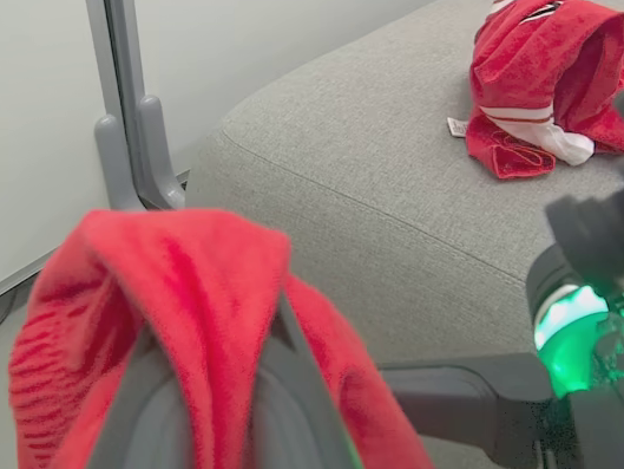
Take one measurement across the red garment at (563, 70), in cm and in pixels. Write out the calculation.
True size ≈ 12.6 cm
Endpoints: (531, 175), (585, 0)
Size in the image = sqrt((585 - 531)^2 + (175 - 0)^2) = 183 px
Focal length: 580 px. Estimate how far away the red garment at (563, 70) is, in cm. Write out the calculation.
Depth = focal length * true size / size in the image = 580 * 12.6 / 183 = 39.9 cm
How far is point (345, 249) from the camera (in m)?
0.474
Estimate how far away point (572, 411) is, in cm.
12.9
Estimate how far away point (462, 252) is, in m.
0.417
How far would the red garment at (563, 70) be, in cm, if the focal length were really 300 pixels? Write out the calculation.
Depth = focal length * true size / size in the image = 300 * 12.6 / 183 = 20.7 cm
